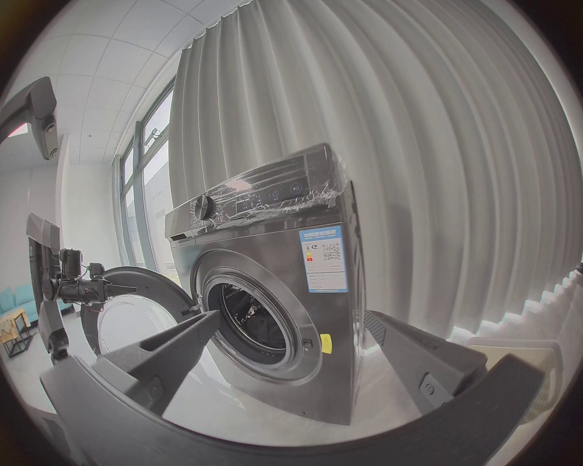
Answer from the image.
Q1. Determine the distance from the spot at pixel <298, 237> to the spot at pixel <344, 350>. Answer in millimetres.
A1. 239

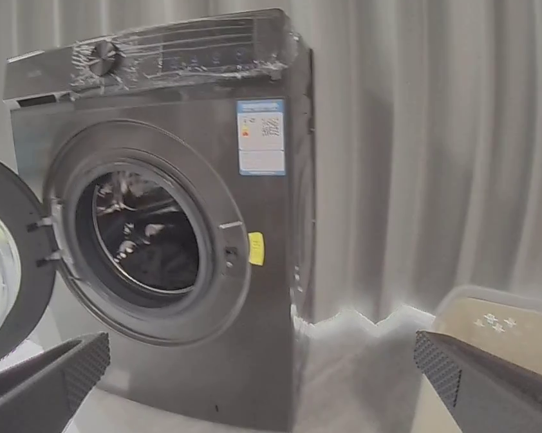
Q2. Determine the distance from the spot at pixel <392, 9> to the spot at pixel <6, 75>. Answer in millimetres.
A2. 904

